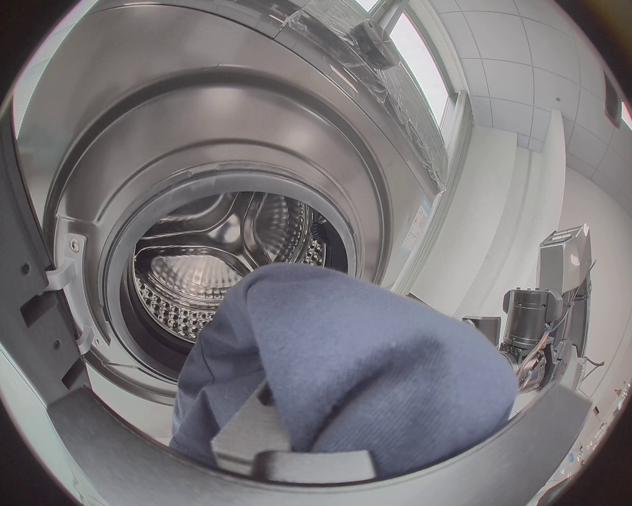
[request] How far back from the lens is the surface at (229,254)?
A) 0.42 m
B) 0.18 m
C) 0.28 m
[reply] A
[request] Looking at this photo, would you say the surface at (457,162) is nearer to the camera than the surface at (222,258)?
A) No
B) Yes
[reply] A
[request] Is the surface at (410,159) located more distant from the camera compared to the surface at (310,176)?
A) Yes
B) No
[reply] A
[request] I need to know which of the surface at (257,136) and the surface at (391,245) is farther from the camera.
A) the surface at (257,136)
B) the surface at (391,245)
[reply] B
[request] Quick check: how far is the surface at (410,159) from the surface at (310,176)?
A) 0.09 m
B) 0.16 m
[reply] B
